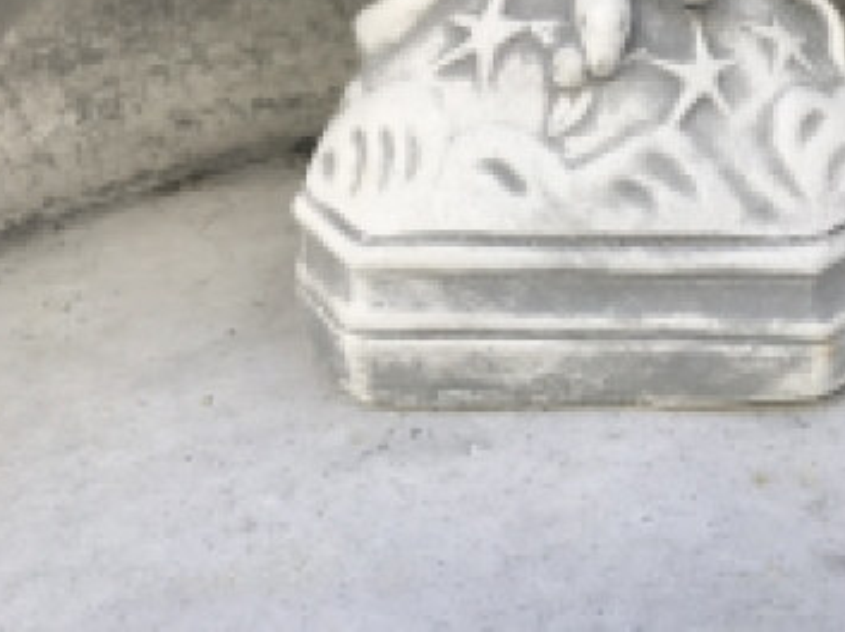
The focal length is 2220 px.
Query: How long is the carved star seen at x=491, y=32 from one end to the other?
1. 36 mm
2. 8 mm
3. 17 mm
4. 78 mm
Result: 1. 36 mm
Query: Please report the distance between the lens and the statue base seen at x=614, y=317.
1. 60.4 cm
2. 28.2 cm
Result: 1. 60.4 cm
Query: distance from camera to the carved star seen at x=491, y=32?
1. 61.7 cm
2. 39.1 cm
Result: 1. 61.7 cm
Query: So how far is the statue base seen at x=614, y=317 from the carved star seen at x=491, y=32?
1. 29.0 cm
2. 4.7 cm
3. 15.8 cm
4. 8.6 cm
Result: 4. 8.6 cm
